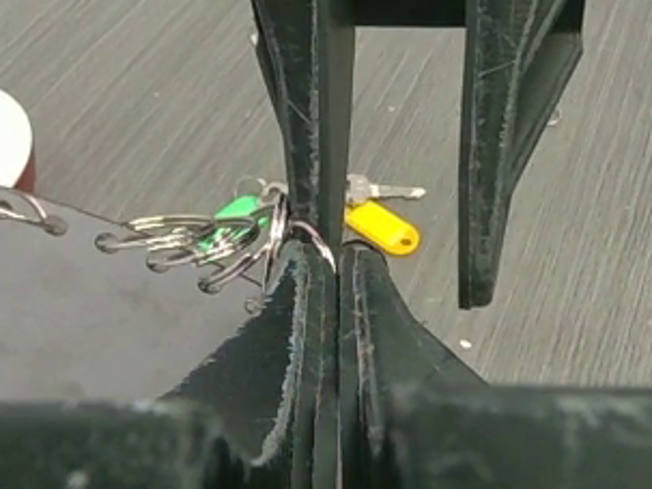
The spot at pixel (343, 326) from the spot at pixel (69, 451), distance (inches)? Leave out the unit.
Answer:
2.8
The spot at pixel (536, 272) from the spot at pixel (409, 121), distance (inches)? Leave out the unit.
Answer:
5.2
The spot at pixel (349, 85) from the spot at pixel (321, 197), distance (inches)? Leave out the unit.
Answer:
1.4
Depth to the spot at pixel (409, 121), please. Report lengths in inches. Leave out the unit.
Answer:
20.7
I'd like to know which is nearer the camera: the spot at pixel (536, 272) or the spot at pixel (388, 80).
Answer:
spot at pixel (536, 272)
